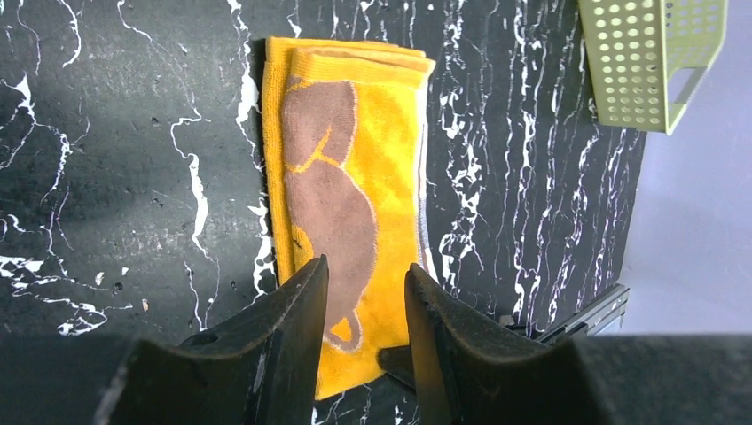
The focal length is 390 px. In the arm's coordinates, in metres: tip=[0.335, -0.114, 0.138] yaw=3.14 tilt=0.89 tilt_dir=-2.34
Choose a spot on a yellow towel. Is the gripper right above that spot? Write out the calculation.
Yellow towel: pixel (346, 106)
Spot straight below the gripper: (241, 205)
Error right in the image ≈ 0.069 m
Error up in the image ≈ 0.059 m
Image right, in the arm's axes = (cos(yaw), sin(yaw)) = (cos(3.14), sin(3.14)) = (-1.000, 0.002)
Image up, in the arm's axes = (-sin(yaw), cos(yaw)) = (-0.002, -1.000)
Move = error right * image right + error up * image up = 0.069 * (-1.000, 0.002) + 0.059 * (-0.002, -1.000) = (-0.069, -0.059) m
Target = tip + move = (0.335, -0.114) + (-0.069, -0.059) = (0.266, -0.173) m
Length of the move = sqrt((-0.069)^2 + (-0.059)^2) = 0.091 m
Lined up (within 0.02 m)? 0.091 >= 0.02, so no
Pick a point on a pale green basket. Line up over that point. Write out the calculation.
Pale green basket: pixel (651, 37)
Spot straight below the gripper: (241, 205)
Error right in the image ≈ 0.427 m
Error up in the image ≈ 0.129 m
Image right, in the arm's axes = (cos(yaw), sin(yaw)) = (cos(3.14), sin(3.14)) = (-1.000, 0.002)
Image up, in the arm's axes = (-sin(yaw), cos(yaw)) = (-0.002, -1.000)
Move = error right * image right + error up * image up = 0.427 * (-1.000, 0.002) + 0.129 * (-0.002, -1.000) = (-0.427, -0.128) m
Target = tip + move = (0.335, -0.114) + (-0.427, -0.128) = (-0.092, -0.242) m
Length of the move = sqrt((-0.427)^2 + (-0.128)^2) = 0.446 m
Lined up before the move (within 0.02 m)? 0.446 >= 0.02, so no
